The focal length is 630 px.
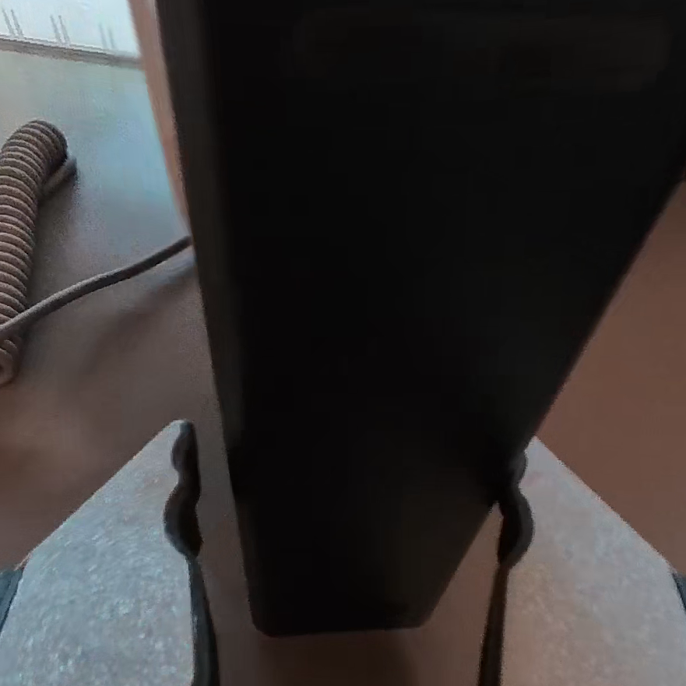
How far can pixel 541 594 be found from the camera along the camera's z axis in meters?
0.08

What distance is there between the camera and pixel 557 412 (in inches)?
8.77

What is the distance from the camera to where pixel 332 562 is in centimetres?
12.5

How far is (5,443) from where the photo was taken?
0.20 m

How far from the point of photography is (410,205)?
69 millimetres

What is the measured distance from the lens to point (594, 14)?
2.27 inches
